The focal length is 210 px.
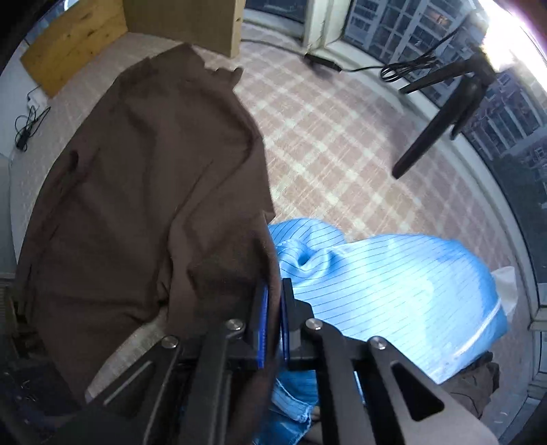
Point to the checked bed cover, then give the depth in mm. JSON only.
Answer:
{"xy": [342, 143], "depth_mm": 226}

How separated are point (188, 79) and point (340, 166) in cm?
23.6

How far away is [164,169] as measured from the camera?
191 mm

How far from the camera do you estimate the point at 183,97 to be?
216 millimetres

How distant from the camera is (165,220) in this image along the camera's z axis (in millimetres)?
177

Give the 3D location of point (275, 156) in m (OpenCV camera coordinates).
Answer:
(0.000, -0.078, 0.220)

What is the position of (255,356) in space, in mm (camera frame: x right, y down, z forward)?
(-7, 45, 64)

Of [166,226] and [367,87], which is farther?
[367,87]

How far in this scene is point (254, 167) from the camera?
7.76 inches

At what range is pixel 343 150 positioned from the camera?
8.83 inches

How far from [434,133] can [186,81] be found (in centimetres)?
31.2

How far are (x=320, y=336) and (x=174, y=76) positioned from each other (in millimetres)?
341

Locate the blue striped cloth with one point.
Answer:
(393, 287)

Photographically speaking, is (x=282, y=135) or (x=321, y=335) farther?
(x=282, y=135)

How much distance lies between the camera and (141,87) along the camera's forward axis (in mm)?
210

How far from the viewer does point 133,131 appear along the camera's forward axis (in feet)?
0.643

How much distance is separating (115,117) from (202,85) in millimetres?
131

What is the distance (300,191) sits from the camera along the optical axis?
213 millimetres

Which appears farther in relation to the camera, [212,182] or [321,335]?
[212,182]
